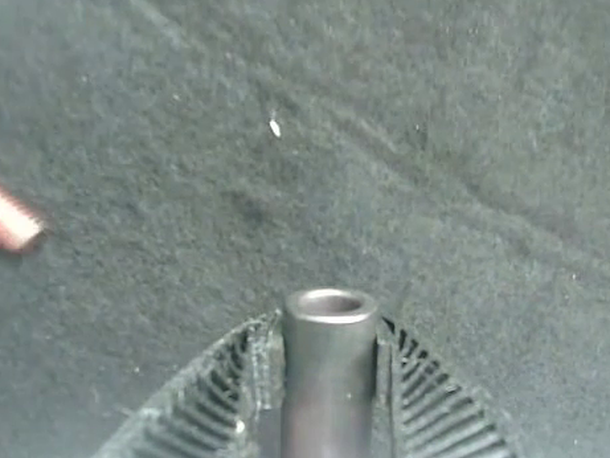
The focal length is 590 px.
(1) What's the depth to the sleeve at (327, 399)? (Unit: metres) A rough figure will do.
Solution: Around 0.11 metres.
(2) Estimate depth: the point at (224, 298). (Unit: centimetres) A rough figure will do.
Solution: Around 15 centimetres.
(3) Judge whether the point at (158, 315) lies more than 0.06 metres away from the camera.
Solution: Yep.
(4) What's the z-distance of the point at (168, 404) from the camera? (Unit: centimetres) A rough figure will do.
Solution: Around 10 centimetres.
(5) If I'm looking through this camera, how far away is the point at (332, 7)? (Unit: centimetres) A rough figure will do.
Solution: Around 15 centimetres.
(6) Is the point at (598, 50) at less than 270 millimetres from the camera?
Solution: Yep.
